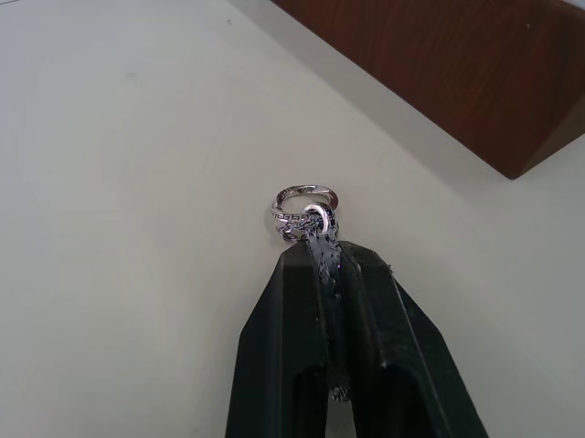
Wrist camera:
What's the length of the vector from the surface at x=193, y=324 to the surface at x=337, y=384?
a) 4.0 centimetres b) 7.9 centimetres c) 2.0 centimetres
a) 4.0 centimetres
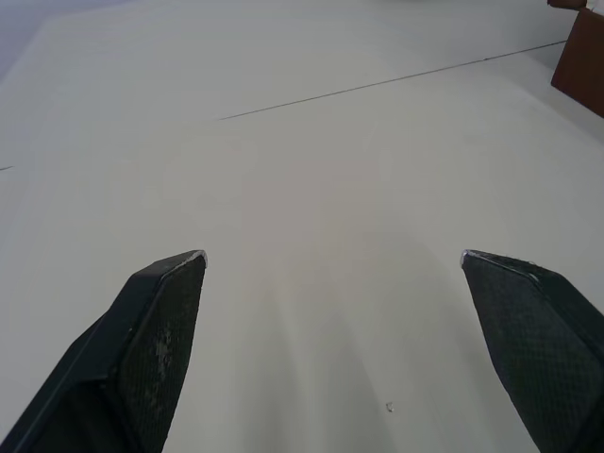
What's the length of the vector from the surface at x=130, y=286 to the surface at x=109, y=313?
0.8 centimetres
